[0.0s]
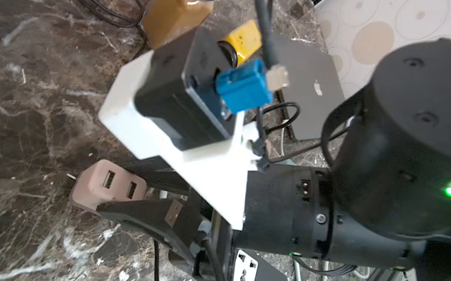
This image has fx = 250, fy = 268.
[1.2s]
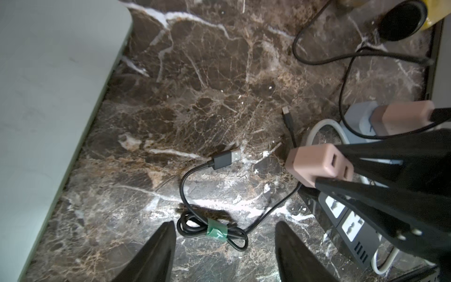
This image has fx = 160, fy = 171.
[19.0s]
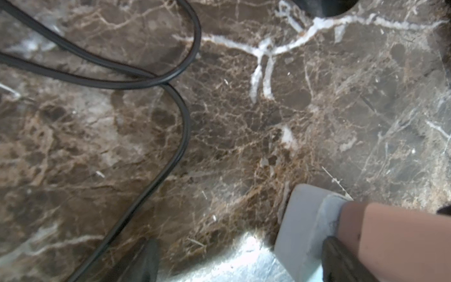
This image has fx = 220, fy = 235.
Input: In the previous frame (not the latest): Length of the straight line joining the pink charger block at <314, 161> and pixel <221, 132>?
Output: Around 3.5 in.
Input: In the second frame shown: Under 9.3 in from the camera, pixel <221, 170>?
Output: Yes.
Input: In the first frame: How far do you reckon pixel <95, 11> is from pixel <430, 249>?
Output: Around 13.7 in.
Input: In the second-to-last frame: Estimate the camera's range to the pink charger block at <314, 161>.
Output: Around 5.6 in.
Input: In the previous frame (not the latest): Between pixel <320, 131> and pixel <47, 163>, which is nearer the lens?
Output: Pixel <47, 163>.
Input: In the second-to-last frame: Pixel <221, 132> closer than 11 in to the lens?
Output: Yes.
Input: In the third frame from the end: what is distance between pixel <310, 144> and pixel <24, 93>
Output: Around 18.2 in.
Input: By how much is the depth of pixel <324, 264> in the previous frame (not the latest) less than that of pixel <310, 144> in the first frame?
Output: 10.9 in.
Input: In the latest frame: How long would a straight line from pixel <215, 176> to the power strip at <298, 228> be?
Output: Around 1.9 in.
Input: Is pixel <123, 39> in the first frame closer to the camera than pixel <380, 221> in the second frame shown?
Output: No.
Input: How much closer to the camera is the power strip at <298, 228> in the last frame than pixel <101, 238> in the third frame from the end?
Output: 4.1 in.
